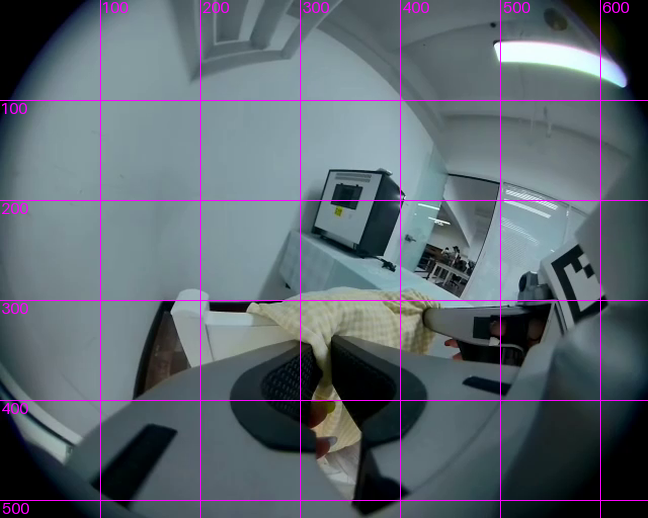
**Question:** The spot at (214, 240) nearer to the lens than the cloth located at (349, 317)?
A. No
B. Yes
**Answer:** A.

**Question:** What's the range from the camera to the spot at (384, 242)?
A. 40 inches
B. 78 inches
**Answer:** A.

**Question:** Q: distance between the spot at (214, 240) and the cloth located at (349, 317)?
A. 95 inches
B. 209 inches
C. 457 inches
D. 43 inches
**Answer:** D.

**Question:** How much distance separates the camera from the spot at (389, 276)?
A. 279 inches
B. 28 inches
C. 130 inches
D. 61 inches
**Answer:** B.

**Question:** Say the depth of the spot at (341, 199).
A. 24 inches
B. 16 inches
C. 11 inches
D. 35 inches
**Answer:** D.

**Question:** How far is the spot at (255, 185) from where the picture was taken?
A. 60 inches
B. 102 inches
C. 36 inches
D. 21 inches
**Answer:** C.

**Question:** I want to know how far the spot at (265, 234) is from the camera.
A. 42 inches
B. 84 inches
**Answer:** A.

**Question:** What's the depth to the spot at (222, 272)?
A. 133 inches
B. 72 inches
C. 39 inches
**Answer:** C.

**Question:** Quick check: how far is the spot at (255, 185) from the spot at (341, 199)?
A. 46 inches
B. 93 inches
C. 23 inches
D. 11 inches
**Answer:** C.

